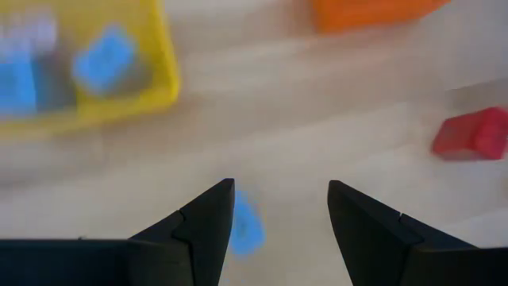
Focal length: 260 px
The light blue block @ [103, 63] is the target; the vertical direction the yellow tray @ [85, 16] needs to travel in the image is down.
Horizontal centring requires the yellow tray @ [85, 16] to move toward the right.
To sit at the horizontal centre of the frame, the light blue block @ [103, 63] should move right.
